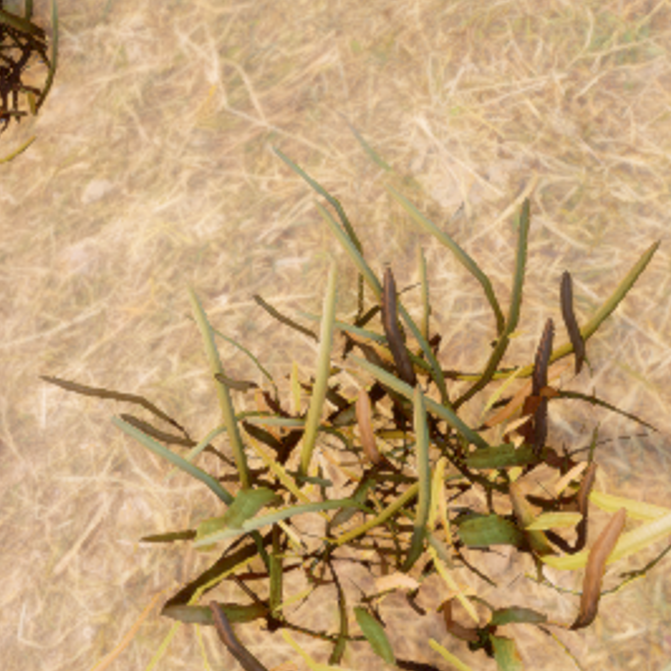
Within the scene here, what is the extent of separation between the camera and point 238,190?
4.47 meters

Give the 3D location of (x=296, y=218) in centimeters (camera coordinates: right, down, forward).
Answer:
(-23, -64, 432)

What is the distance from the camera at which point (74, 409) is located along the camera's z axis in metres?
4.20

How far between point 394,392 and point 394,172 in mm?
1465

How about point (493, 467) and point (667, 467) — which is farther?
point (667, 467)

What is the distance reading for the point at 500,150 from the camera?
13.7 feet

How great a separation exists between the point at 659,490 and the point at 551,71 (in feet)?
6.80

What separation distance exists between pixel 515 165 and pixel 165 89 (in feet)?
7.11

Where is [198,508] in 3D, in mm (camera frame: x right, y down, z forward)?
(-673, 803, 3853)

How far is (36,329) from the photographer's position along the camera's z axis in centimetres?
446

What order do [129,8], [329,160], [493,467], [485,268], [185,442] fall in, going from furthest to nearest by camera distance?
[129,8] → [329,160] → [485,268] → [185,442] → [493,467]

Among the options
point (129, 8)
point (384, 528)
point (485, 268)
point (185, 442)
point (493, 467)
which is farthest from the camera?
point (129, 8)

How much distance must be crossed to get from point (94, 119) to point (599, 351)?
127 inches

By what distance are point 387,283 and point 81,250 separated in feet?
7.96

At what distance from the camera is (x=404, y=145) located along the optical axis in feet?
14.2

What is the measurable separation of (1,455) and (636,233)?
10.9ft

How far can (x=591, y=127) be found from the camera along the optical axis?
4.12 meters

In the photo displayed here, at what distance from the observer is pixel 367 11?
467 cm

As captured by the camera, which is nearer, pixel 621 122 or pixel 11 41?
pixel 621 122

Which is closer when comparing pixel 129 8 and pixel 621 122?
pixel 621 122

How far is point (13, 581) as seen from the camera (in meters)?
3.88

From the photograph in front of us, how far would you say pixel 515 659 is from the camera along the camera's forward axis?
111 inches

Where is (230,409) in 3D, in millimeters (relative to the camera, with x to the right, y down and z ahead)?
(-433, 285, 3219)
